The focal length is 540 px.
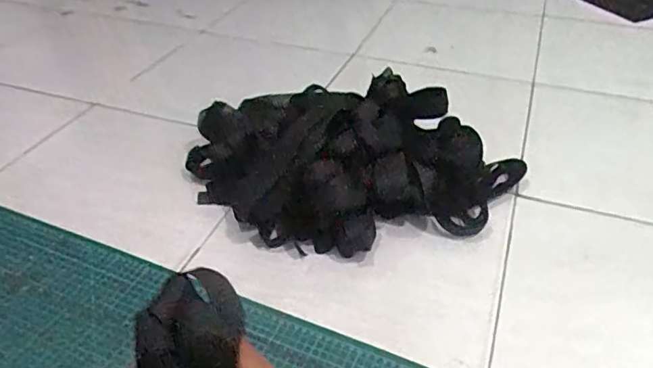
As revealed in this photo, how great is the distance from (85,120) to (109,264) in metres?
0.417

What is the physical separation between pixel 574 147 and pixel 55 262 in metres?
0.850

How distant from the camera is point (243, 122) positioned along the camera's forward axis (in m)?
0.831

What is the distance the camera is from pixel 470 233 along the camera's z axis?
30.16 inches

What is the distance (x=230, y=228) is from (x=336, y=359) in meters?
0.262

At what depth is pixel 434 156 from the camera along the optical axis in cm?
82.4

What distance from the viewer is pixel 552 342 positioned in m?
0.625

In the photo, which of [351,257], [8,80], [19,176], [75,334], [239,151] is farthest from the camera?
[8,80]

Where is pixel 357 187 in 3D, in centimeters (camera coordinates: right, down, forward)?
(4.5, 0.5, 77.4)

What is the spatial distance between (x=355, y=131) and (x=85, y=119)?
0.540 m

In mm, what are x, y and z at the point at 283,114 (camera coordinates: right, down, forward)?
(-64, -103, 806)

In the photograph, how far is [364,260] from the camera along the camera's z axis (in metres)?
0.730

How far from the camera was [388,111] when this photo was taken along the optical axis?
0.826m

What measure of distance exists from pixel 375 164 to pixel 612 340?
0.373 meters

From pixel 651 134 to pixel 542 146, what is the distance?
0.233 meters

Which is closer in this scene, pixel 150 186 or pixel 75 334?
pixel 75 334

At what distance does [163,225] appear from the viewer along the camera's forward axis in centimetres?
80.5

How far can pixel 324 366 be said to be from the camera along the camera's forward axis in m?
0.603

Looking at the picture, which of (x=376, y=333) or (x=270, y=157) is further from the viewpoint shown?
(x=270, y=157)

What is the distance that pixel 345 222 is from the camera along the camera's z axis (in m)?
0.755

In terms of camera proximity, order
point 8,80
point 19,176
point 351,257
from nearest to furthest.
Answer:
point 351,257 < point 19,176 < point 8,80

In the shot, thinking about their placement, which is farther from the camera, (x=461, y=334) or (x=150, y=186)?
(x=150, y=186)

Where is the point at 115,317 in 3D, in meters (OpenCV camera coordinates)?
(-0.252, 0.159, 0.645)
